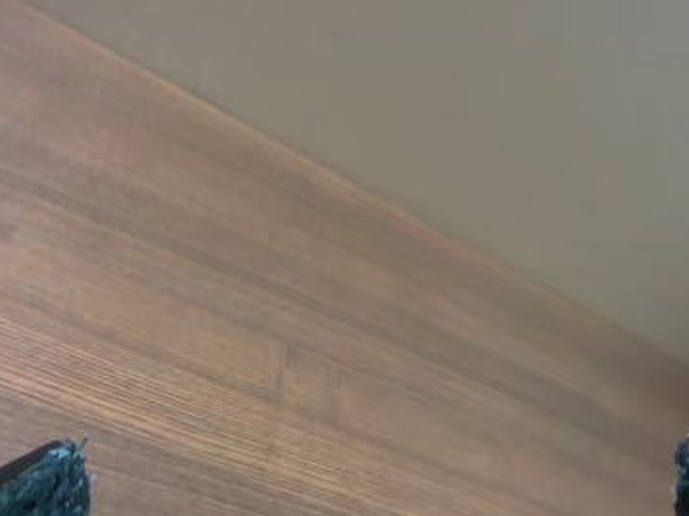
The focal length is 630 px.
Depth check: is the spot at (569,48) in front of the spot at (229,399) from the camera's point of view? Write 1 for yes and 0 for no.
0
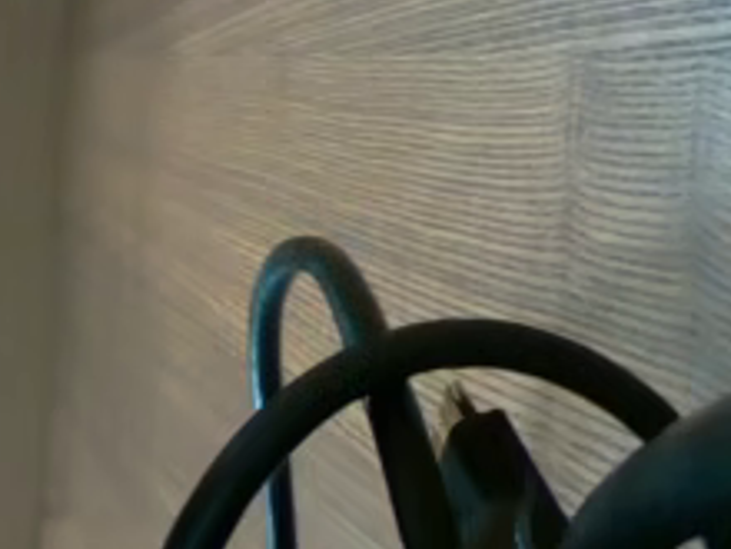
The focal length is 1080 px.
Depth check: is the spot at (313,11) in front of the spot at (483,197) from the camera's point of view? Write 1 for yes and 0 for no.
0
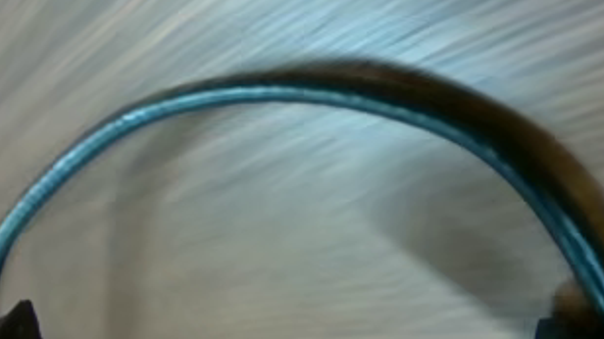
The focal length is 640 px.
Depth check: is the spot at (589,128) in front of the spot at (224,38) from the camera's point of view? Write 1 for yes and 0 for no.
1
